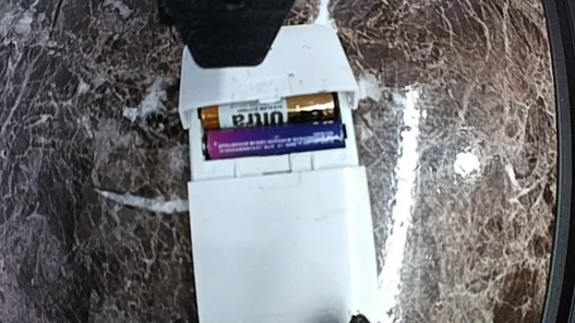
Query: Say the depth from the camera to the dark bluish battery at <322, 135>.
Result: 11.5 centimeters.
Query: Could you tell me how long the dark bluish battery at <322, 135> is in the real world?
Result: 4.3 centimeters.
